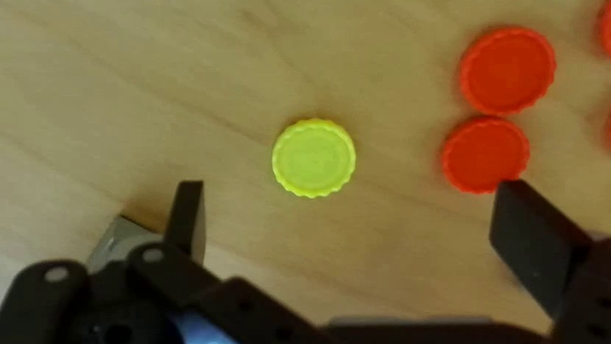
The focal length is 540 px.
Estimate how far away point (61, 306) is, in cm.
9.7
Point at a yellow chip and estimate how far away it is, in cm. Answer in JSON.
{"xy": [314, 149], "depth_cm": 20.2}
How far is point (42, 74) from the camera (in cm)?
19.8
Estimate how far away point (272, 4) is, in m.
0.184
